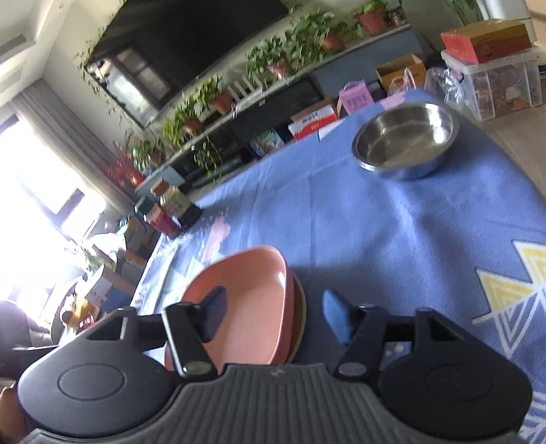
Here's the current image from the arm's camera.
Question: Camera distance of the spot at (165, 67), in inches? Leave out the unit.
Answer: 56.3

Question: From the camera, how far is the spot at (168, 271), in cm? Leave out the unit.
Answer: 36.4

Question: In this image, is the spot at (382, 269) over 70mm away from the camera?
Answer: Yes.

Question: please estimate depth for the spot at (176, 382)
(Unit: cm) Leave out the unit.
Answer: 5.0

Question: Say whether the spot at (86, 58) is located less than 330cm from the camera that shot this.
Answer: Yes.

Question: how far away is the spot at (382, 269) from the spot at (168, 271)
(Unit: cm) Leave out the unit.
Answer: 30.6

